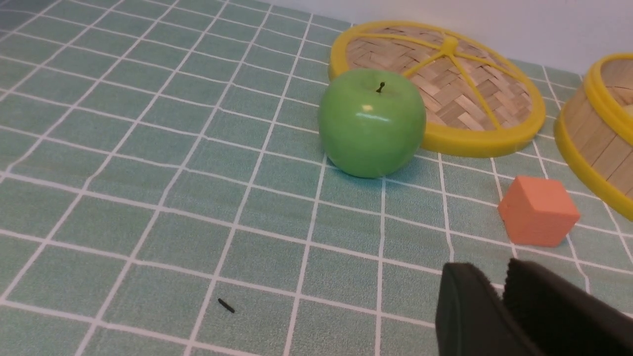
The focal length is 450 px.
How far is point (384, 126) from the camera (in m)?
0.295
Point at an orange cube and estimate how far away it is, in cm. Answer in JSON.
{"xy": [537, 211], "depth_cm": 30.3}
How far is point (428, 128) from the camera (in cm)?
37.4
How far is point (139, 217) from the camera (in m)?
0.270
